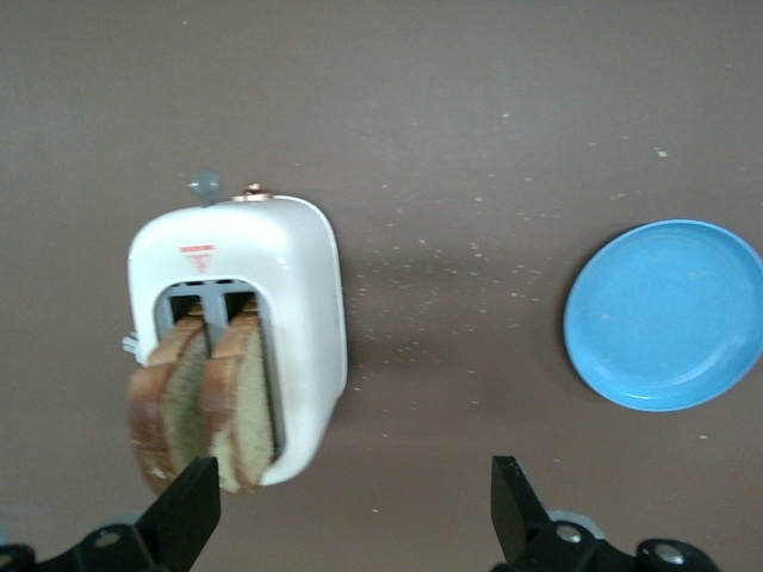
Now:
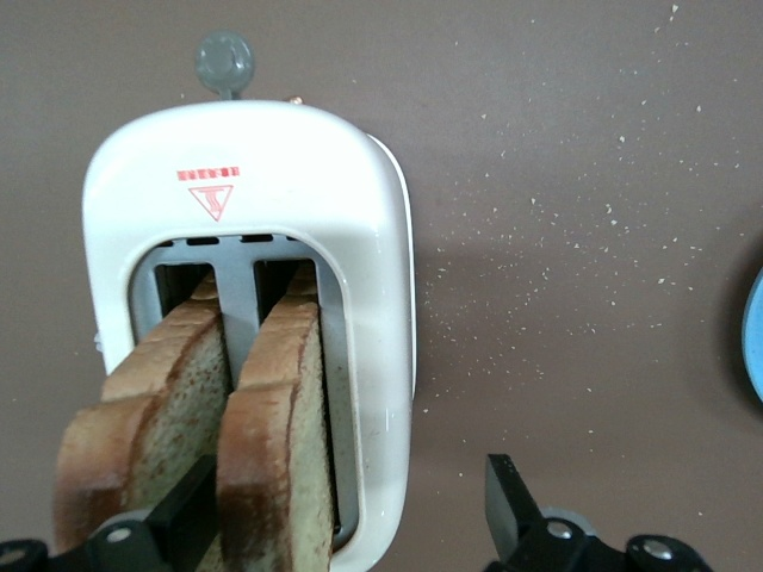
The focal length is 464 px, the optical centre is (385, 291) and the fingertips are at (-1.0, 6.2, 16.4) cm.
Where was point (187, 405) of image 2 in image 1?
[188, 371]
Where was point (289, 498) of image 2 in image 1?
[234, 407]
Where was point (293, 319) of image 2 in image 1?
[243, 325]
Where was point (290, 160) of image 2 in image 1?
[240, 241]
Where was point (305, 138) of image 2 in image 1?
[249, 229]
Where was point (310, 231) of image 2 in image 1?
[253, 278]
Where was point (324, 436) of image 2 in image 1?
[265, 392]
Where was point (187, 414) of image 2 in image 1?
[188, 375]
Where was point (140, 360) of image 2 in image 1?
[162, 347]
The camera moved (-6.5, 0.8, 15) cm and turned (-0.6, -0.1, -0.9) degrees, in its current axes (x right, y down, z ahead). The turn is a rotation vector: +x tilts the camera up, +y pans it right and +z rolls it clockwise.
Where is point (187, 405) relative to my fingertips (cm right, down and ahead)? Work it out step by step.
In image 1: (188, 371)
Lens distortion: small
Corrected for the turn = (188, 371) rotated by (0.6, 0.1, 0.9) degrees = (188, 363)
Disparity in y = 363 - 405 = -42 px
Pixels from centre = 363 - 291 = 72 px
Depth = (focal length * move down - pixels from centre * move ahead) / disparity = (464 * 0.8 - 72 * 15) / (-42) = (371.2 - 1080) / (-42) = -708.8 / (-42) = 16.9 cm
Right of the camera = (x - centre x) * depth / focal length = (187 - 385) * 16.9 / 464 = -7.2 cm
Down from the camera = (y - centre y) * depth / focal length = (405 - 291) * 16.9 / 464 = 4.2 cm
Offset = (right, down, depth) - fingertips = (-7.2, 4.2, 16.9) - (-1.0, 6.2, 16.4) = (-6.2, -2.0, 0.5) cm
Would closing now pinch that exact spot? no
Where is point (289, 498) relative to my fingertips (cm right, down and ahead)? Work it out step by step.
In image 1: (234, 407)
Lens distortion: small
Corrected for the turn = (234, 407) rotated by (0.6, 0.1, 0.9) degrees = (234, 399)
Disparity in y = 399 - 498 = -99 px
Pixels from centre = 399 - 291 = 108 px
Depth = (focal length * move down - pixels from centre * move ahead) / disparity = (464 * 0.8 - 108 * 15) / (-99) = (371.2 - 1620) / (-99) = -1248.8 / (-99) = 12.6 cm
Right of the camera = (x - centre x) * depth / focal length = (289 - 385) * 12.6 / 464 = -2.6 cm
Down from the camera = (y - centre y) * depth / focal length = (498 - 291) * 12.6 / 464 = 5.6 cm
Offset = (right, down, depth) - fingertips = (-2.6, 5.6, 12.6) - (-1.0, 6.2, 16.4) = (-1.6, -0.6, -3.8) cm
Would closing now pinch that exact spot? maybe
